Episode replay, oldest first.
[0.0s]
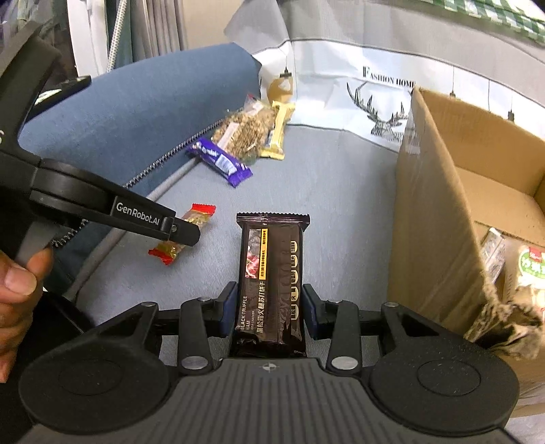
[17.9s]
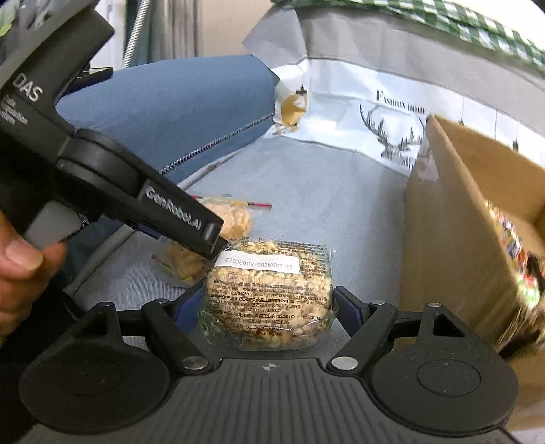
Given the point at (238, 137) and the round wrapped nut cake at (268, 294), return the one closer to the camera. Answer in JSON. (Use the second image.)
{"answer": "round wrapped nut cake at (268, 294)"}
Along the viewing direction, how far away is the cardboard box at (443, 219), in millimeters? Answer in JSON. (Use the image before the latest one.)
{"answer_mm": 105}
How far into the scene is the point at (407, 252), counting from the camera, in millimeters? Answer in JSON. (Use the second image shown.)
{"answer_mm": 234}
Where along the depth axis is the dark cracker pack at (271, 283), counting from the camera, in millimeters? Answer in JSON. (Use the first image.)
{"answer_mm": 137}
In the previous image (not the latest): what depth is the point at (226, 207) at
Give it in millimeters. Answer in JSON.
{"answer_mm": 288}
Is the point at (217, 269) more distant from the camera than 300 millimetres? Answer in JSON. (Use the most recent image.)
{"answer": false}
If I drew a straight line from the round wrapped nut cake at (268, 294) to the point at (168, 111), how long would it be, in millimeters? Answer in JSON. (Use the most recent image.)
{"answer_mm": 251}
